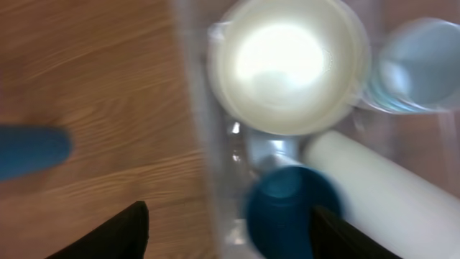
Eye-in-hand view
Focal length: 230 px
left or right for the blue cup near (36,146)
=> Left.
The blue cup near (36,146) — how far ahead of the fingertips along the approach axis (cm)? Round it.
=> About 22cm.
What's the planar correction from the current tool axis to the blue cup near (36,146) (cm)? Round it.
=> Left by 28cm, down by 10cm.
